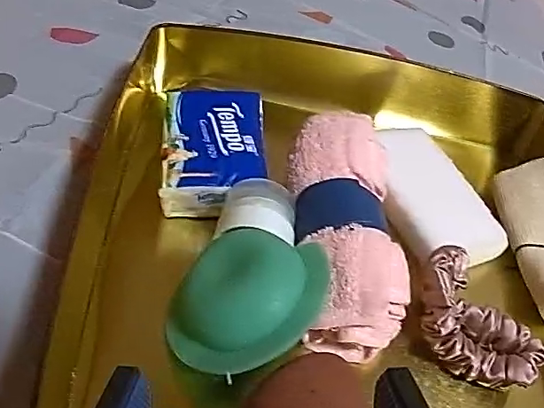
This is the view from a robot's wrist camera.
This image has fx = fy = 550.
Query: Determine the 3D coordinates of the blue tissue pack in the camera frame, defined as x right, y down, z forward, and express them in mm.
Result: (-23, -44, 272)
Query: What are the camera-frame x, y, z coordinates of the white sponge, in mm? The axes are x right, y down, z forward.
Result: (97, -21, 288)
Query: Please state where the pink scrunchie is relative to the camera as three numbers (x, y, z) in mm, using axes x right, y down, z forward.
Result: (106, 50, 243)
